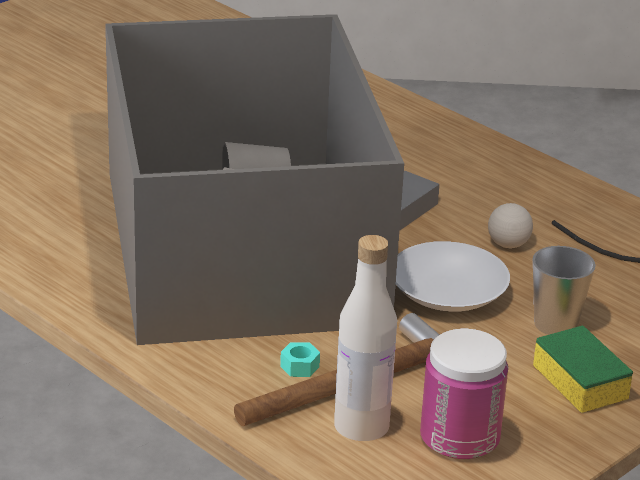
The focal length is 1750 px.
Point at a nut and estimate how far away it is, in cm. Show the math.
Location: (300, 359)
Endpoints: (281, 359), (319, 359)
Size in pixels = 319 - 281 = 38 px
True size: about 4.3 cm
Distance = focal length * true size / size in pixels = 1750 * 4.3 / 38 = 198.0 cm
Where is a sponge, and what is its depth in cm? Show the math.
Location: (582, 368)
Endpoints: (549, 335), (616, 401)
Size in pixels = sqrt((616 - 549)^2 + (401 - 335)^2) = 94 px
True size: about 10.8 cm
Distance = focal length * true size / size in pixels = 1750 * 10.8 / 94 = 201.1 cm
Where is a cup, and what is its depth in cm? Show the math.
Location: (560, 287)
Endpoints: (563, 246), (565, 329)
Size in pixels = sqrt((565 - 563)^2 + (329 - 246)^2) = 83 px
True size: about 9.8 cm
Distance = focal length * true size / size in pixels = 1750 * 9.8 / 83 = 206.6 cm
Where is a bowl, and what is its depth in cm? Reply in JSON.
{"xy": [450, 275], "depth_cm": 215.3}
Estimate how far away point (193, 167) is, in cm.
235.1
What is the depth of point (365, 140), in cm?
211.0
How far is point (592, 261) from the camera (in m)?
2.036
